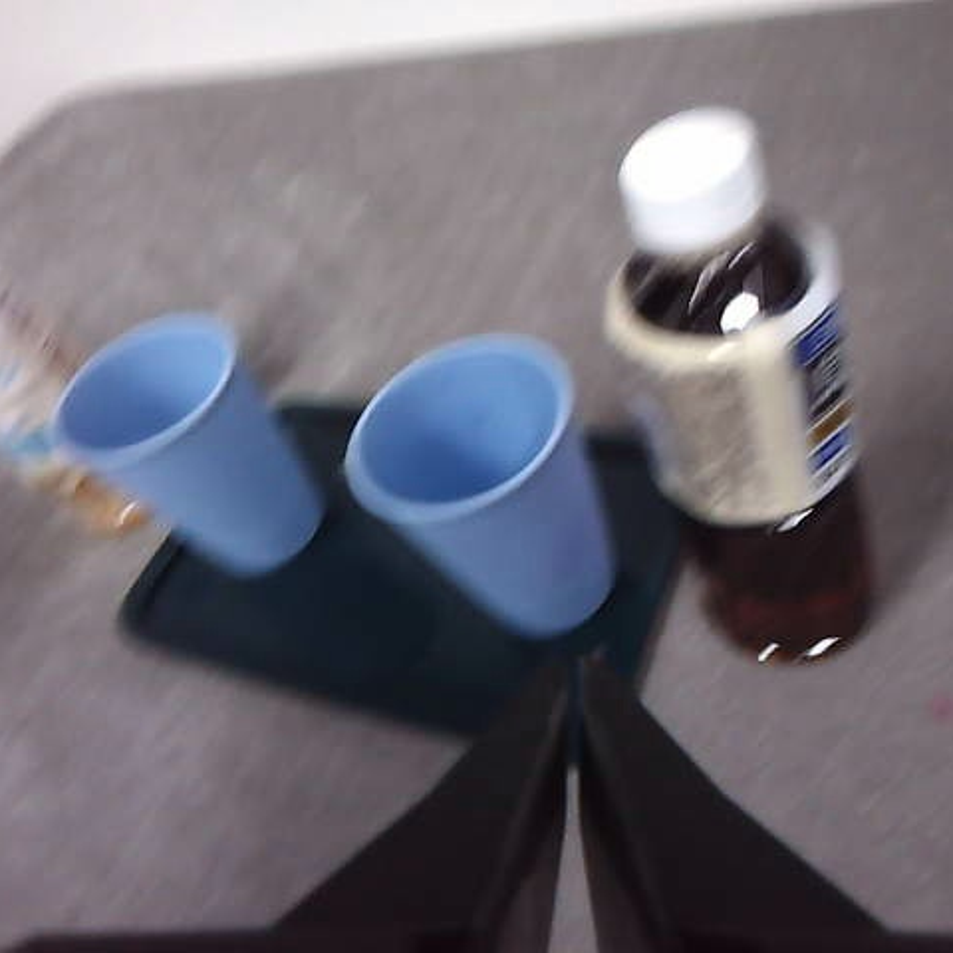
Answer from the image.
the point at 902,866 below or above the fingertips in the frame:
below
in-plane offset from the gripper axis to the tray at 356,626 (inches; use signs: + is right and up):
[-3.8, -5.5]
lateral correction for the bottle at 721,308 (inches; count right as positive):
1.4
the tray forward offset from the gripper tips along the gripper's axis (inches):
9.9
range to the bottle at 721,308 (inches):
8.4
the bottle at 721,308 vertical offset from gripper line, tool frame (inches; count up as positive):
1.2
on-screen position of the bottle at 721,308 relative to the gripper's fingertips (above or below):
above
